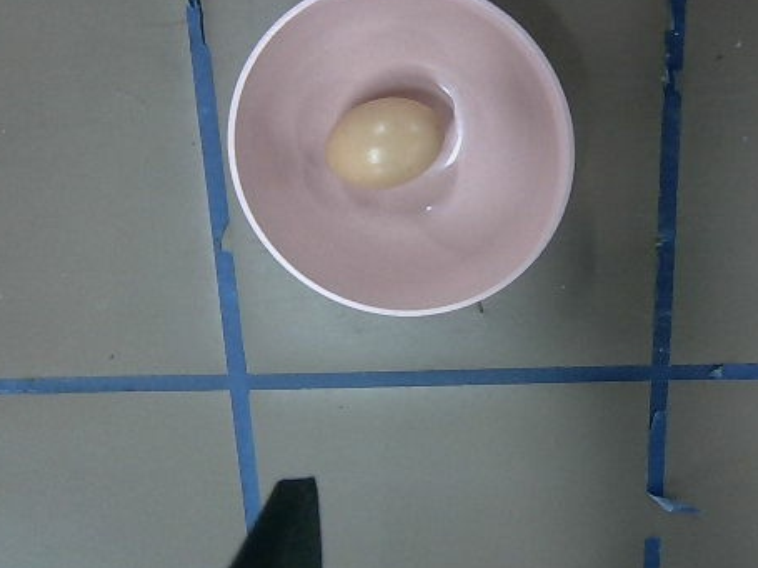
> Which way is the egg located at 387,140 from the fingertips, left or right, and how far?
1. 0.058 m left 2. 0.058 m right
1
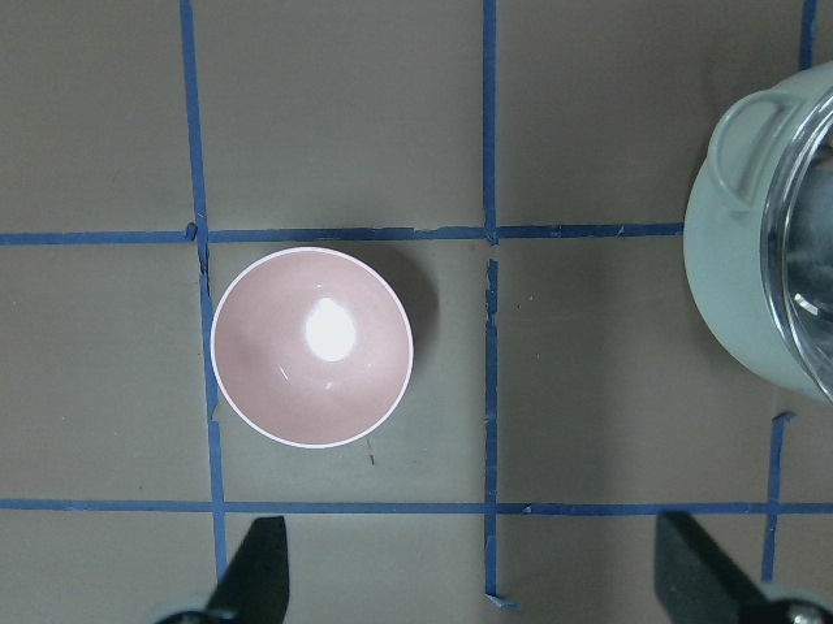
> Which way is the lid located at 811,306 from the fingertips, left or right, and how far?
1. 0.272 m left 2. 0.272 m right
2
